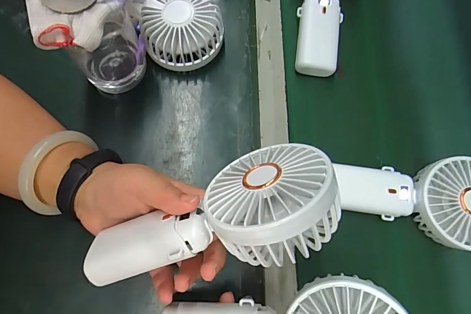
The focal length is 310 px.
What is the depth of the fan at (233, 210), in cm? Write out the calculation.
Edges: (85, 255), (342, 203)
Physical size ~ 19.1 cm
Size in pixels = sqrt((342 - 85)**2 + (255 - 203)**2) = 262 px
Depth = focal length * physical size / size in pixels = 310 * 19.1 / 262 = 22.6 cm
